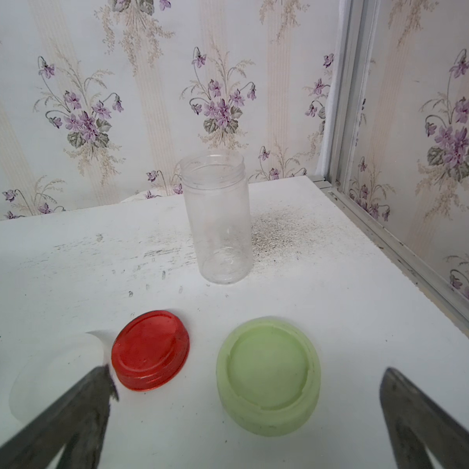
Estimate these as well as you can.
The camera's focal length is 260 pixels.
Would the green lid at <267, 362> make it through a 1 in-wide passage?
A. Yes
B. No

B

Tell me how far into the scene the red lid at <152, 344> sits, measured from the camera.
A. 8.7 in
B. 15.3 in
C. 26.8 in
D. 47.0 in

A

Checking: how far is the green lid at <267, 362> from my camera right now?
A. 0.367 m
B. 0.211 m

B

